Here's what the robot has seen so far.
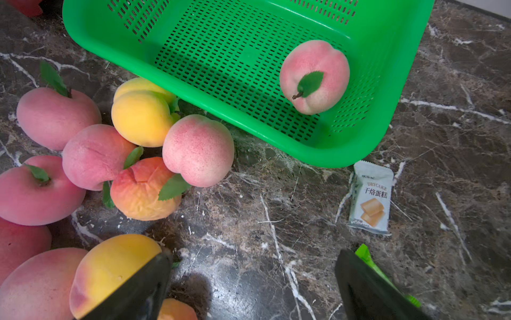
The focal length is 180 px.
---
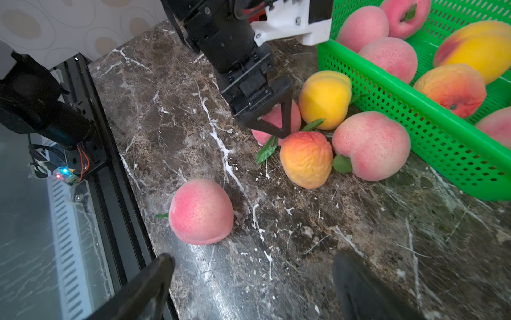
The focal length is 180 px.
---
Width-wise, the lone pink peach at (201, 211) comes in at 0.07 m.
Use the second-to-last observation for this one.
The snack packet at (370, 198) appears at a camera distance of 0.23 m.
